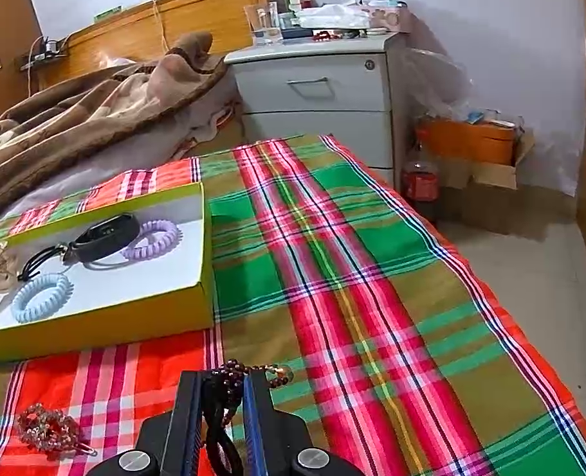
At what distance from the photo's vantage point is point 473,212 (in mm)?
1138

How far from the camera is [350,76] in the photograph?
33.86 inches

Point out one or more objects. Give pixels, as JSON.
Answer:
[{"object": "dark beaded bracelet", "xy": [222, 387]}]

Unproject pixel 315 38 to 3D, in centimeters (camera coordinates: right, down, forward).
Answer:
(7.7, -50.9, 92.7)

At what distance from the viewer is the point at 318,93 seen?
911 millimetres

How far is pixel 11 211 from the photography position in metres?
0.569

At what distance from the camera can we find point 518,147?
1.038 metres

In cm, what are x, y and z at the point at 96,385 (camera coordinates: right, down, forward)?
(-11.3, 8.5, 19.9)

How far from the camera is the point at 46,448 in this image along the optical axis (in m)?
0.158

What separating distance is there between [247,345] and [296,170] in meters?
0.232

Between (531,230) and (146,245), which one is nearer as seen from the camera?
(146,245)

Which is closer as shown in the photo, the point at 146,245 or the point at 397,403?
the point at 397,403

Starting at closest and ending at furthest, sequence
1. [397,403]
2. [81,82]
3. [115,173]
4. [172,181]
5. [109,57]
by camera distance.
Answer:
[397,403], [172,181], [115,173], [81,82], [109,57]

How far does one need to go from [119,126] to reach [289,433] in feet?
2.658

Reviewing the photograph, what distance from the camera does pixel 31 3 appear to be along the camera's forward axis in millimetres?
1640

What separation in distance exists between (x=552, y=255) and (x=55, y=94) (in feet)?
6.001

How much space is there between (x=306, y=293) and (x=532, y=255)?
3.487ft

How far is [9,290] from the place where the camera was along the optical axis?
0.954 feet
